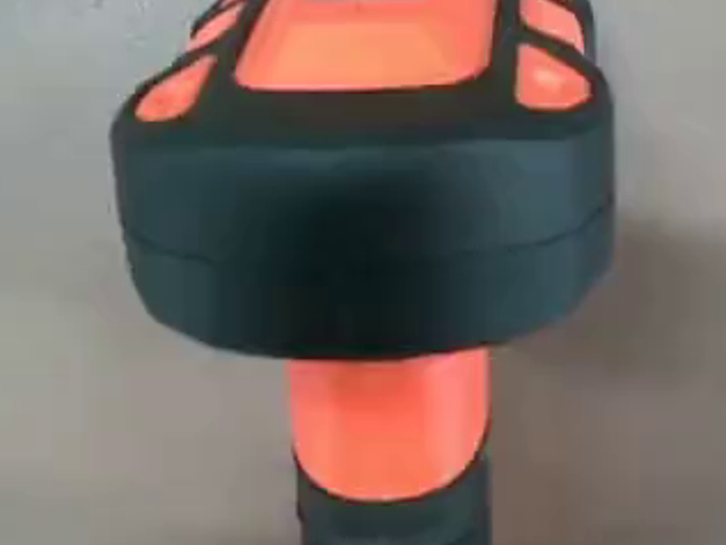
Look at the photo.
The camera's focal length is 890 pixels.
How big is the depth gap between point 605,33 and point 351,19?
around 63 millimetres
Is point 356,411 less than 170 millimetres away from where the picture was taken? Reply YES or NO.
YES
Does the barcode scanner at 363,117 or point 672,486 sit farther from the camera?
point 672,486
which one closer to camera, point 582,374 or point 262,74?
point 262,74
Can you tell how far point 374,200 is from the camera?
around 100 millimetres
how far is point 605,33 from the barcode scanner at 363,117 in real life
around 100 millimetres
Distance from point 351,19 to point 672,486?
around 133 millimetres
